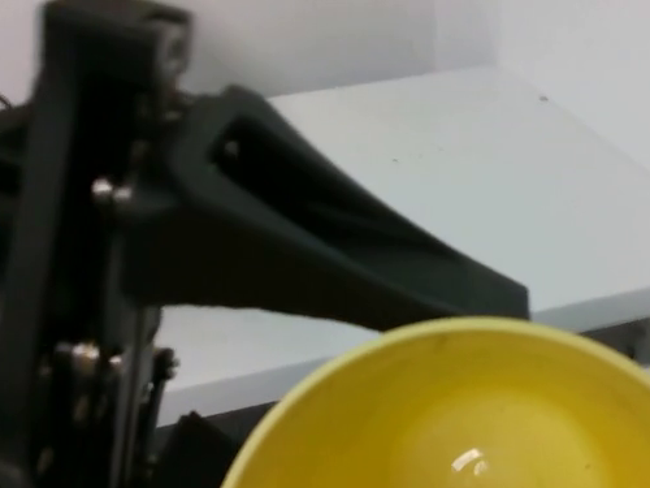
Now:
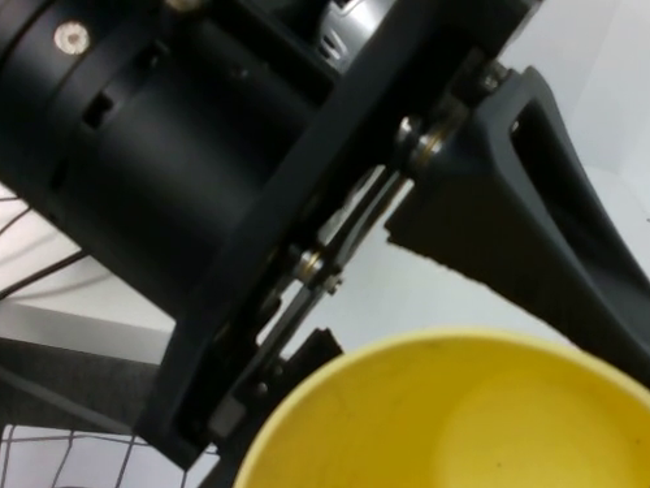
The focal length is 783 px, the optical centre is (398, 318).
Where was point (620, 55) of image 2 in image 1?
out of view
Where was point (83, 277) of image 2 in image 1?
hidden
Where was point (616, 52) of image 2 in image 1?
out of view
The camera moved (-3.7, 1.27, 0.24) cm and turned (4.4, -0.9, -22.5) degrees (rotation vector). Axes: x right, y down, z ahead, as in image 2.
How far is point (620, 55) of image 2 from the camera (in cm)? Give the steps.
Match in image 1: out of view, so can't triangulate
Depth ≈ 94.4 cm
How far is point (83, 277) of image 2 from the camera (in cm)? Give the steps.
Match in image 1: hidden, so can't triangulate
Depth ≈ 52.4 cm
